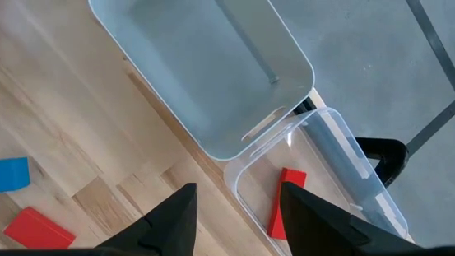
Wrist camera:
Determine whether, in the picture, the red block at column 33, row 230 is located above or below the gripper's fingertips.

below

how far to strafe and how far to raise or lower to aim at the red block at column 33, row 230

left by 20.7 cm and down by 12.6 cm

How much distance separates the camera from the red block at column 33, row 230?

28.1 cm

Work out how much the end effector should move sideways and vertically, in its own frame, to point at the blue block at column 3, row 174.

left by 21.7 cm and down by 5.8 cm

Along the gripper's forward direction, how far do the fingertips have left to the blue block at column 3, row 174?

13.3 cm

